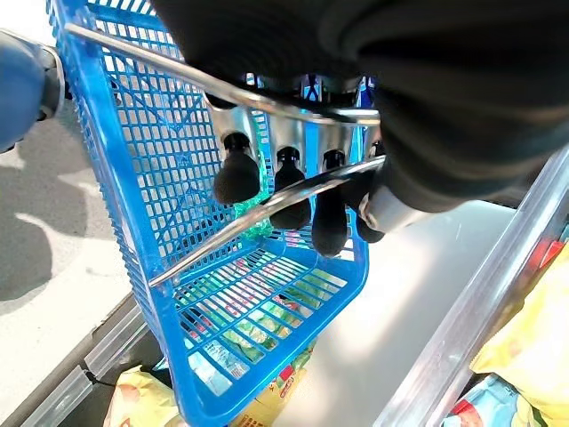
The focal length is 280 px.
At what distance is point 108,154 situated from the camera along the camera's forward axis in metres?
0.158

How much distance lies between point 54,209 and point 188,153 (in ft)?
1.111

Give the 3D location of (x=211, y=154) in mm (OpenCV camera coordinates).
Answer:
(-114, -107, 398)

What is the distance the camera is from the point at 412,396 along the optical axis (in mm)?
288

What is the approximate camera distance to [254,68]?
8.0cm

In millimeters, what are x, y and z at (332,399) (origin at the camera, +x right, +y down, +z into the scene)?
(87, 364, 599)

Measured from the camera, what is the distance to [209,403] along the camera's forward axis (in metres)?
0.238

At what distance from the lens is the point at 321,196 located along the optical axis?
13.1cm

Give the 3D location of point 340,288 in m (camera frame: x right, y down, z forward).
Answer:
(0.064, 0.078, 0.365)

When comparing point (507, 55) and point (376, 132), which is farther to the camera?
point (376, 132)

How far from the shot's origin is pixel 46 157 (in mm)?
498

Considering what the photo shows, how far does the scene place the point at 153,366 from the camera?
52.5 cm

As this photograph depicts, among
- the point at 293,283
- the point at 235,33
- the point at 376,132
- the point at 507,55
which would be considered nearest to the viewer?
the point at 507,55

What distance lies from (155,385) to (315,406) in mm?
335

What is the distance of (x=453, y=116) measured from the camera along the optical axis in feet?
0.173

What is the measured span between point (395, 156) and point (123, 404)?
1.936 feet

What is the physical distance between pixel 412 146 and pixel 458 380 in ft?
1.063

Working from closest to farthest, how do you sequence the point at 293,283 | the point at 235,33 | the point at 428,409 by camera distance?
the point at 235,33, the point at 428,409, the point at 293,283

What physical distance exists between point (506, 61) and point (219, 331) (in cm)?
29.9

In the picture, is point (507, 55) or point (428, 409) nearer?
point (507, 55)

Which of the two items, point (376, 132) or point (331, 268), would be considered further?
point (331, 268)

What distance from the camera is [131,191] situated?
16.6 cm

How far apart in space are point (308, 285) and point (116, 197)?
28.4cm
